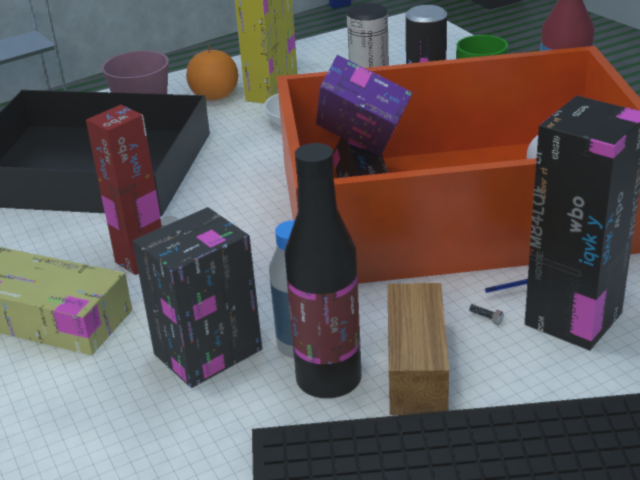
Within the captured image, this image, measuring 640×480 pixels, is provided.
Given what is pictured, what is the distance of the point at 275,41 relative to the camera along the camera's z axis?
1366mm

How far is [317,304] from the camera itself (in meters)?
0.832

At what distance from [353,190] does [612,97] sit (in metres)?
0.353

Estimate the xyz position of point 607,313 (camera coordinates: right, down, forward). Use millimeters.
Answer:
(265, 68, 928)

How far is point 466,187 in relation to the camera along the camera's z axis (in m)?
0.980

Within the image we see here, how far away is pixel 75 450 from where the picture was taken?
0.854m

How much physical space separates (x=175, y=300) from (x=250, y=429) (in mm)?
128

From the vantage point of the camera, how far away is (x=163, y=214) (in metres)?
1.163

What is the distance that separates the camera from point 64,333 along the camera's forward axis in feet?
3.130

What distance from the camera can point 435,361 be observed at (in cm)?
84.7

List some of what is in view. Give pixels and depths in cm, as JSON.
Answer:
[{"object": "bin", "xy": [66, 145], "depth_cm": 131.3}, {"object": "box", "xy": [124, 179], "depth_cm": 100.5}]

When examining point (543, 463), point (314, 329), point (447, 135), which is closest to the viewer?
point (543, 463)

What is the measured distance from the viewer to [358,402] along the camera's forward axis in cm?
88.3

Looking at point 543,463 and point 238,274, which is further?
point 238,274

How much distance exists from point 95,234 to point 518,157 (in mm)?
510

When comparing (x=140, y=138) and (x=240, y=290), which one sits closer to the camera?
(x=240, y=290)

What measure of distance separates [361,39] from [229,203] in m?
0.294

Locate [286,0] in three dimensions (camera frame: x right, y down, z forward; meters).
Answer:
(-0.046, -0.329, 1.383)
